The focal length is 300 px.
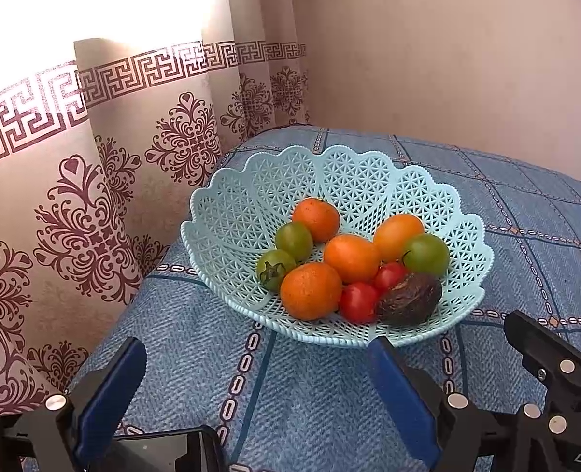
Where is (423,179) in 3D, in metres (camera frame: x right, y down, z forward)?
(0.123, -0.053, 0.251)

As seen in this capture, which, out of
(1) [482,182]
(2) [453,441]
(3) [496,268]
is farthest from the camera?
(1) [482,182]

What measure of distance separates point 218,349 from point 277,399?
52mm

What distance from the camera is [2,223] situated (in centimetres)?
15.7

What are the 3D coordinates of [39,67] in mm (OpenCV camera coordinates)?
(-160, -120, 120)

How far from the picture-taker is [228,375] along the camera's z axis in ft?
0.518

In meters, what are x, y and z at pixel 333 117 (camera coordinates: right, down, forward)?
(0.190, -0.496, 1.168)

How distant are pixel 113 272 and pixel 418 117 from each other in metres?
1.218

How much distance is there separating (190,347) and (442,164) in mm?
421

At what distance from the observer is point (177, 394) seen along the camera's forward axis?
144 millimetres

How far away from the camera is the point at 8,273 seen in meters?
0.176

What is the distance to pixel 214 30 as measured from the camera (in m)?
0.406

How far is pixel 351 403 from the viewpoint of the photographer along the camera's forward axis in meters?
0.144

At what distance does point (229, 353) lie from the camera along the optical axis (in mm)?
172

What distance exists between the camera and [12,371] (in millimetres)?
104

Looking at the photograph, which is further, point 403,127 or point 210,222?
point 403,127

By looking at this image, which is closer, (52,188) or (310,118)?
(52,188)

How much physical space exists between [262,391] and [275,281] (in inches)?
2.87

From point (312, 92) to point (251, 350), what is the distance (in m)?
1.166

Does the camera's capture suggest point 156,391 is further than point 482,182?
No

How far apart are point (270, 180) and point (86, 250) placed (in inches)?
6.89

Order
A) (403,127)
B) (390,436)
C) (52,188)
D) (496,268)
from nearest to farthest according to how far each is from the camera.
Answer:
(390,436)
(52,188)
(496,268)
(403,127)

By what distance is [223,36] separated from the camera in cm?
42.0
